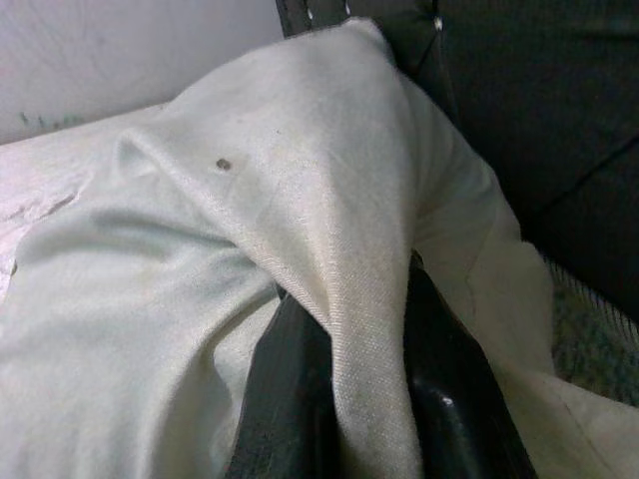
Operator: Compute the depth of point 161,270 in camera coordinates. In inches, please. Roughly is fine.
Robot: Roughly 5 in
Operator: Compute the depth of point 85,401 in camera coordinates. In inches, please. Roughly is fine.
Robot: Roughly 4 in
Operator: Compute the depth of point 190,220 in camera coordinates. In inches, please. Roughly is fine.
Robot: Roughly 4 in
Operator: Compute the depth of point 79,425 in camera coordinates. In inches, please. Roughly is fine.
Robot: Roughly 4 in
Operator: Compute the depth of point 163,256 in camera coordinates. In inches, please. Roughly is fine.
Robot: Roughly 5 in
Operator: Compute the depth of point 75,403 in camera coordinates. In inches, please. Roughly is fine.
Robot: Roughly 4 in
